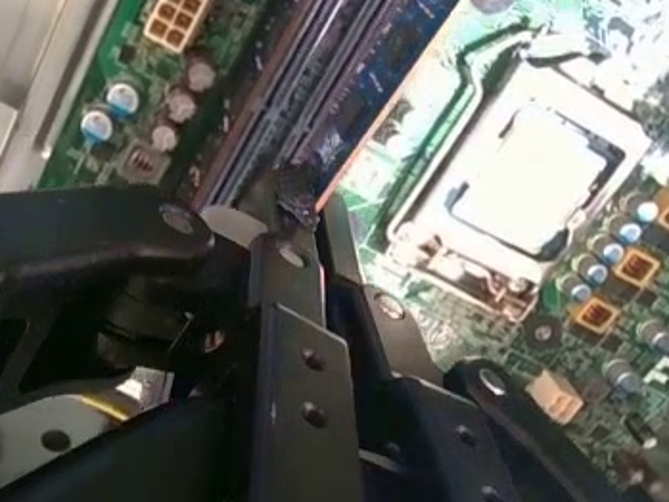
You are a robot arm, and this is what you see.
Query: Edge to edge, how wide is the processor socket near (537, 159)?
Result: 0.066 metres
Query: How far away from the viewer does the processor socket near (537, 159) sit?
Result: 0.205 metres
